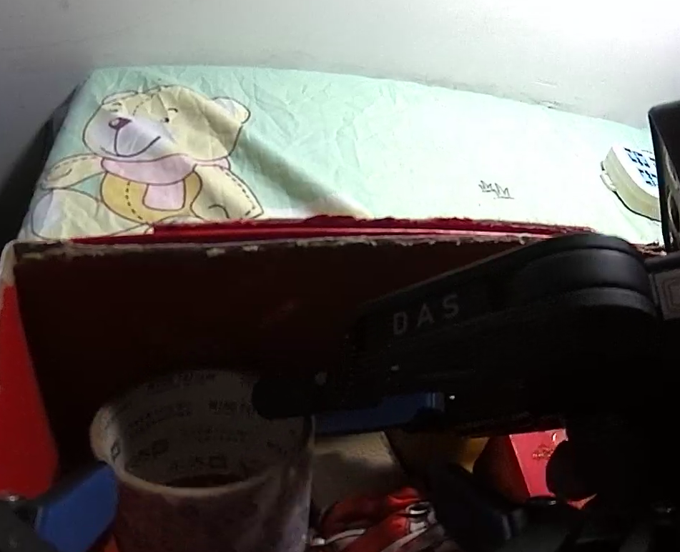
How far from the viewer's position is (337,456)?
0.224 m

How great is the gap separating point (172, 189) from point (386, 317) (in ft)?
0.930

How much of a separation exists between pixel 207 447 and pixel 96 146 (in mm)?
308

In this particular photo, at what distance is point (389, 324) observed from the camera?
0.432ft

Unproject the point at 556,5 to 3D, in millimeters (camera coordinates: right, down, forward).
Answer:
(260, -323, 534)

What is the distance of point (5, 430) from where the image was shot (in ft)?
0.400

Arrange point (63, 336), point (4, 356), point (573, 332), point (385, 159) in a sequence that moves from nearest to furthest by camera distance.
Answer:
point (573, 332) → point (4, 356) → point (63, 336) → point (385, 159)

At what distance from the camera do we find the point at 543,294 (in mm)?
108

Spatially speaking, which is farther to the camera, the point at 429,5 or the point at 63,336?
the point at 429,5

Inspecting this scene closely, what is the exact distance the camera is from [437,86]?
58.5 cm

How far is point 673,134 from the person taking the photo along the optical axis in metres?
0.122

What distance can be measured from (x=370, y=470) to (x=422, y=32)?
1.599 ft

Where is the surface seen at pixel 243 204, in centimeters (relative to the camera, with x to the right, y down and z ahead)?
(-6.6, -5.0, 36.5)

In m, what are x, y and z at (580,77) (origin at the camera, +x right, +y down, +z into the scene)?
(0.316, -0.264, 0.612)

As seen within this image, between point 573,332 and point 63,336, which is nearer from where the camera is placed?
point 573,332

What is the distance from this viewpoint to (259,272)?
0.588 feet

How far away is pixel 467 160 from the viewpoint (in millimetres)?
487

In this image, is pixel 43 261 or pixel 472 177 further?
pixel 472 177

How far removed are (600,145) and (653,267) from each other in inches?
22.66

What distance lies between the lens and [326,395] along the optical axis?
166 millimetres

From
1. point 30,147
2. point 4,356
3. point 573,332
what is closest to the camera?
point 573,332

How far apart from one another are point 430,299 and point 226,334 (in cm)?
9.5

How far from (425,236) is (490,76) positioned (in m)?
0.490
